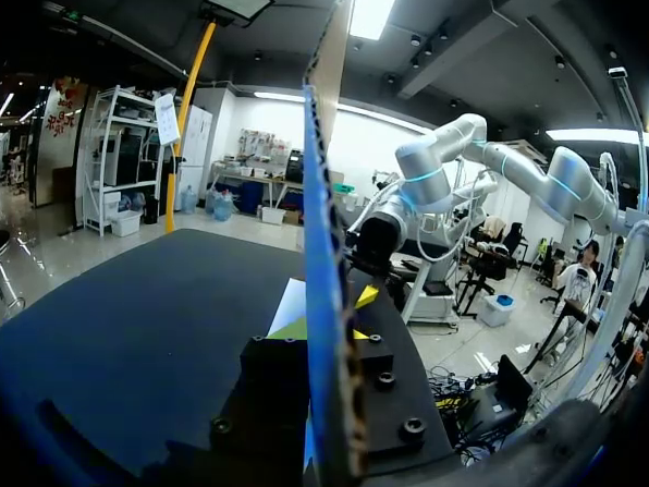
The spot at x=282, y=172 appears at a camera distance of 15 ft.
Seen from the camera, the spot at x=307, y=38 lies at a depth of 9 ft.
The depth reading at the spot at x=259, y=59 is 11 ft.
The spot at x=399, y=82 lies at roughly 11 ft from the camera.
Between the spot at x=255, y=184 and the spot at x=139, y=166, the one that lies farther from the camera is the spot at x=255, y=184.
